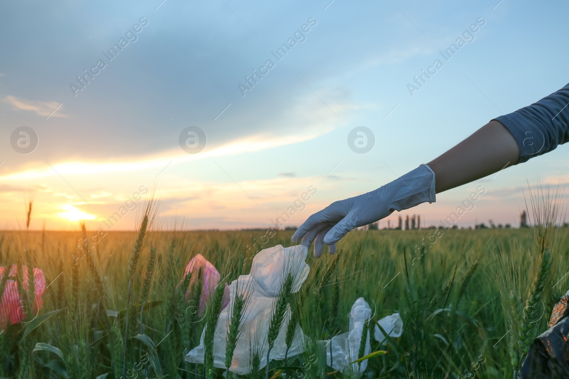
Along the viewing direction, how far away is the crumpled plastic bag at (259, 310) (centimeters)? 79.8
